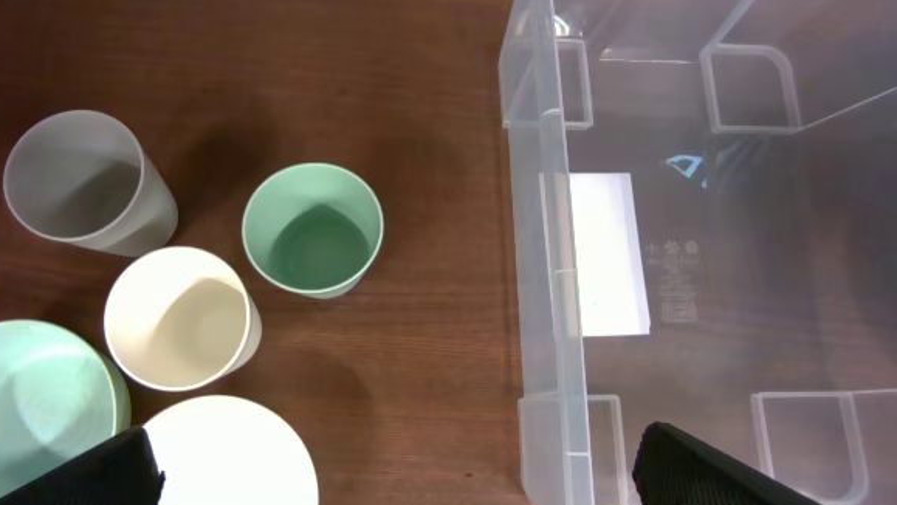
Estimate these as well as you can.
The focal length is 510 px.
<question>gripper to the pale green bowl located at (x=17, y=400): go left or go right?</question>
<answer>Left.</answer>
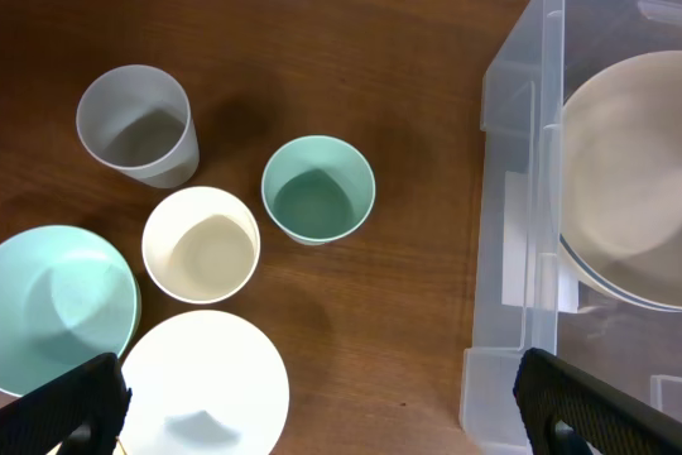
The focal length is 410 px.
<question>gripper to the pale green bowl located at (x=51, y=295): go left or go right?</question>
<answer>Left.</answer>
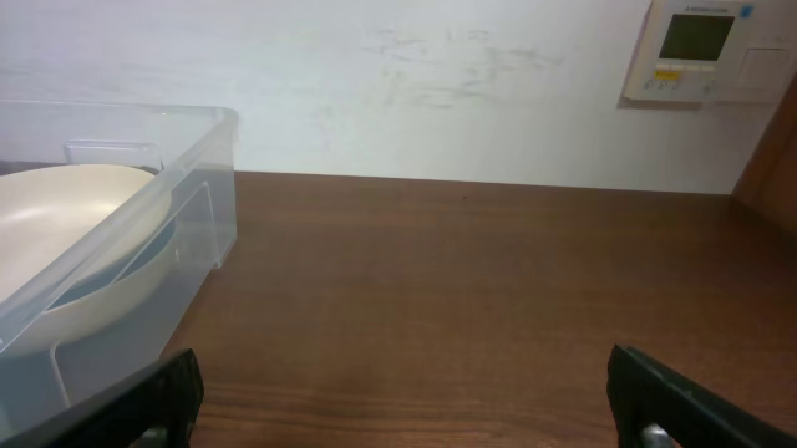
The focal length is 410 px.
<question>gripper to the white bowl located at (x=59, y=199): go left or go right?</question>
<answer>Left.</answer>
